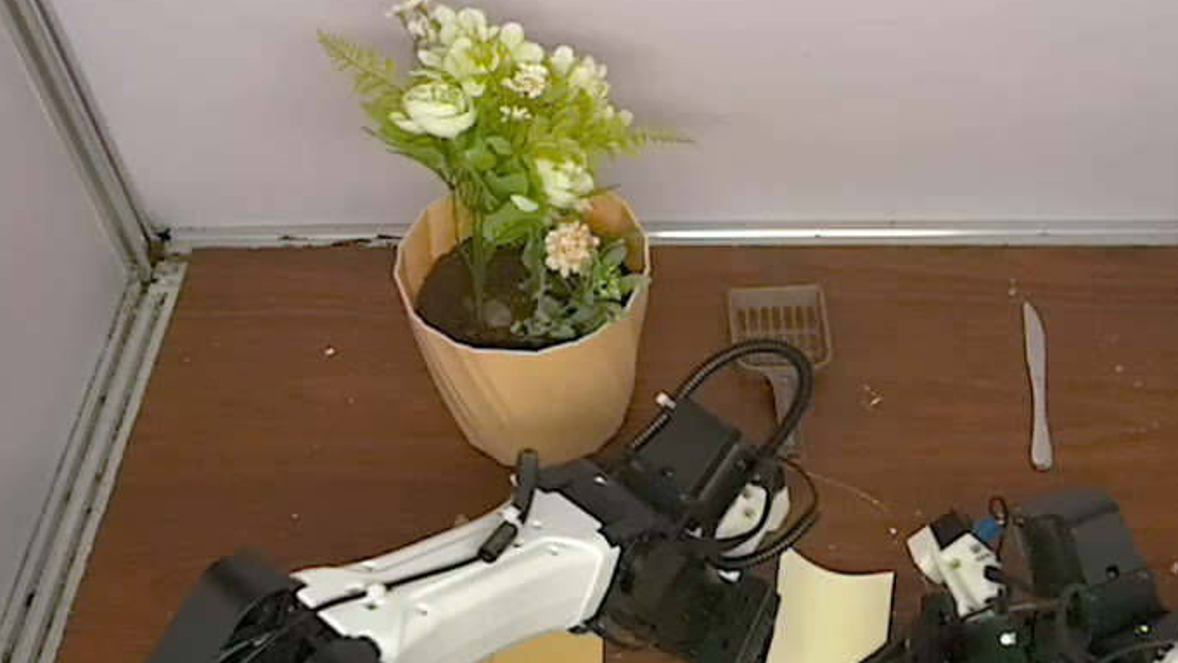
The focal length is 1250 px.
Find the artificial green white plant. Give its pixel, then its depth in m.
(523, 151), 0.878 m
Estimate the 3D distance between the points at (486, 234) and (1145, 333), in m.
0.625
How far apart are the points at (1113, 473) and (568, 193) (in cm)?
52.3
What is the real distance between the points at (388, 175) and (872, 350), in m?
0.463
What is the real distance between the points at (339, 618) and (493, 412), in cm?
47.1
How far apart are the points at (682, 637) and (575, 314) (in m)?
0.291
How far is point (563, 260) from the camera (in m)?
0.962
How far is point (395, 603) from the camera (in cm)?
53.6
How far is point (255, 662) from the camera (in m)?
0.535
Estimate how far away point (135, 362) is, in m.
1.177
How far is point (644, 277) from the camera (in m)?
0.964
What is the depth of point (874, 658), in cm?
88.2
